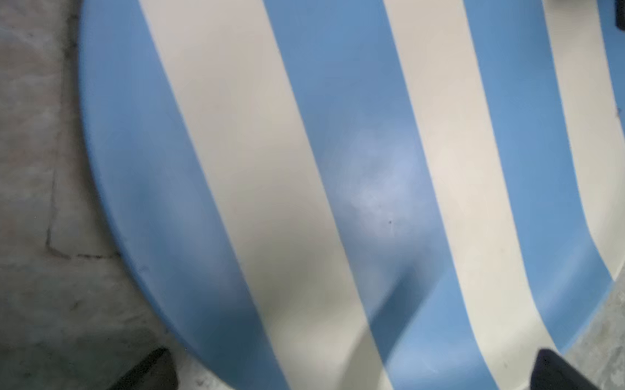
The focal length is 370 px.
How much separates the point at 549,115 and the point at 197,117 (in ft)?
0.404

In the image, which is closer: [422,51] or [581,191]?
[422,51]

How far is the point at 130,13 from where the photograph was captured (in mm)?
88

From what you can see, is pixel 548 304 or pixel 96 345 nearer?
pixel 96 345

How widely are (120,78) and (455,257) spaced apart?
0.111 meters

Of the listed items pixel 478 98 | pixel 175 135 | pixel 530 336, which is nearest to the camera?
pixel 175 135

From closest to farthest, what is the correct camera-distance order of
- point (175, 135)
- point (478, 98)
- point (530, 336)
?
point (175, 135)
point (478, 98)
point (530, 336)

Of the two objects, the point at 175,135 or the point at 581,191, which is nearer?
the point at 175,135

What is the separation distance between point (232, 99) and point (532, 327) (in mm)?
135

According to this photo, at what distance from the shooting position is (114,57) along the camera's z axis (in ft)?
0.288

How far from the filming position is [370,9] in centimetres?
10.6

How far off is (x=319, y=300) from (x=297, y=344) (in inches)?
0.52

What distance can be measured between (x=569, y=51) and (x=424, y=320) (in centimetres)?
10.8

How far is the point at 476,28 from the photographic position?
0.379 feet

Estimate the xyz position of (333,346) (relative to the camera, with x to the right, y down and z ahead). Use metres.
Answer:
(0.008, 0.043, 0.120)

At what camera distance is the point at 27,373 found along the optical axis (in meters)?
0.102

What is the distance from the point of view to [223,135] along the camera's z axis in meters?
0.103

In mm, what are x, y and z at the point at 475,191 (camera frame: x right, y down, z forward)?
(58, -1, 126)

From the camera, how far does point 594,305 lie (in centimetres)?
14.5

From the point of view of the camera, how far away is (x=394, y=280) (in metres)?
0.123

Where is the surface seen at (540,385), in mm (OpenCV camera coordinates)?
(56, 43, 89)

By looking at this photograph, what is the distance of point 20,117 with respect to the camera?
0.092 meters

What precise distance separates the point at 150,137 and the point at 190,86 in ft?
0.050
